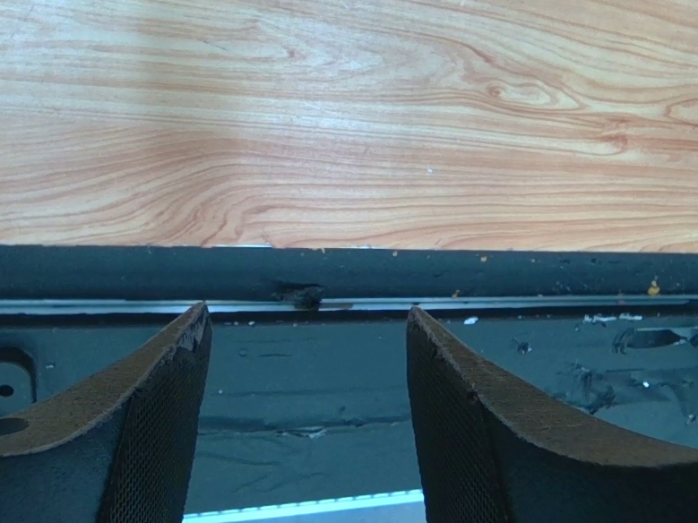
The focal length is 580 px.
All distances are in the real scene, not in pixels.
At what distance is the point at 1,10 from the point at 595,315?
1.010 ft

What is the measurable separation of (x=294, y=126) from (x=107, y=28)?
7.5 centimetres

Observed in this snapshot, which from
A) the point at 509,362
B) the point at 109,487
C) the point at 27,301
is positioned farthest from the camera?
the point at 509,362

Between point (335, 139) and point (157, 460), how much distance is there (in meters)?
0.163

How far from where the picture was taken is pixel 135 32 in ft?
0.632

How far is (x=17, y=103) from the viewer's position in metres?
0.191

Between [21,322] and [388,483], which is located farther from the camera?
[388,483]

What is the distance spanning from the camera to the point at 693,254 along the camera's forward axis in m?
0.352

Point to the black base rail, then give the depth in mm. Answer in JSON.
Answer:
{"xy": [294, 271], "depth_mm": 274}

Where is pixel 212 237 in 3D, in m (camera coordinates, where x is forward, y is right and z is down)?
(0.237, -0.056, -0.010)

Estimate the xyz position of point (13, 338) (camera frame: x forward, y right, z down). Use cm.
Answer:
(23.1, -13.8, 3.2)

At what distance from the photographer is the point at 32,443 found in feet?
0.207

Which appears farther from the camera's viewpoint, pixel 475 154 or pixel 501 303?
pixel 501 303

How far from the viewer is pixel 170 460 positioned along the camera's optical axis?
0.105 metres

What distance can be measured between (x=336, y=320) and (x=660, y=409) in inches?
9.14

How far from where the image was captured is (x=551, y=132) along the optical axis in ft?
0.861

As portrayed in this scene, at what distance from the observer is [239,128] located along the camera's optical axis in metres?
0.219

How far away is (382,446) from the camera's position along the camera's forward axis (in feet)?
1.045
